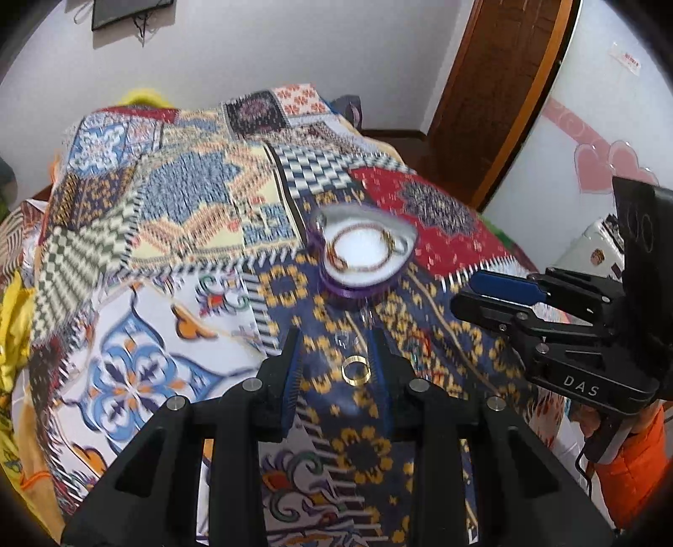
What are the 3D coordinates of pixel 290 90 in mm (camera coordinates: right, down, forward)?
(-135, -517, 599)

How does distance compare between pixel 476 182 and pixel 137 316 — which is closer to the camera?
pixel 137 316

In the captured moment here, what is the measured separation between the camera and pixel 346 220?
0.233 meters

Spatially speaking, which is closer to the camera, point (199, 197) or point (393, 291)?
point (393, 291)

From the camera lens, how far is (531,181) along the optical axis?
0.844m

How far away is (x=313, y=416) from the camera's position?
0.138 metres

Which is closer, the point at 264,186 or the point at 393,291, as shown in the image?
the point at 393,291

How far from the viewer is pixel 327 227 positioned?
0.742ft

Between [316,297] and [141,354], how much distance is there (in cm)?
14.0

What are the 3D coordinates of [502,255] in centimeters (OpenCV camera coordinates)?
(20.6, -2.0, 27.6)

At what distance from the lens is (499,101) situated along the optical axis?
1.201 metres

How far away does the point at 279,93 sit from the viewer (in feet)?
1.913

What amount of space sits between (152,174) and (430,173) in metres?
1.779

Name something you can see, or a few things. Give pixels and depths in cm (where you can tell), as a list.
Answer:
- purple heart-shaped box (362, 256): 21.1 cm
- gold ring (398, 244)
- plain gold band (356, 369)

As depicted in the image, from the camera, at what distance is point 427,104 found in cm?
174.0

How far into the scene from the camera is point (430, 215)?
0.948 ft

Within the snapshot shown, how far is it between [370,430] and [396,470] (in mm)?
33

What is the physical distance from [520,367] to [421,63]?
6.681 feet
